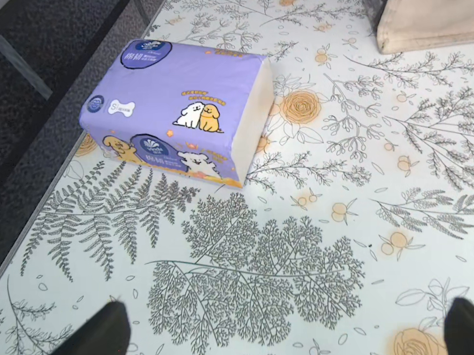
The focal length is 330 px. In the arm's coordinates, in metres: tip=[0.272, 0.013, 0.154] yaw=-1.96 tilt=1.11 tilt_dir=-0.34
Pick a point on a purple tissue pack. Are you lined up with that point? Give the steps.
Purple tissue pack: pixel (175, 111)
Where the gripper would land if lowered vertically: (301, 354)
Offset right in the picture ≈ -0.087 m
Offset up in the picture ≈ 0.141 m
Picture right, in the arm's axes = (cos(yaw), sin(yaw)) = (cos(-1.96), sin(-1.96)) = (-0.379, -0.925)
Picture up, in the arm's axes = (-sin(yaw), cos(yaw)) = (0.925, -0.379)
Move = offset right * picture right + offset up * picture up = -0.087 * (-0.379, -0.925) + 0.141 * (0.925, -0.379) = (0.163, 0.027) m
Target = tip + move = (0.272, 0.013) + (0.163, 0.027) = (0.435, 0.040) m
Distance to move = sqrt(0.163^2 + 0.027^2) = 0.165 m
Lined up (within 0.02 m)? 0.165 >= 0.02, so no
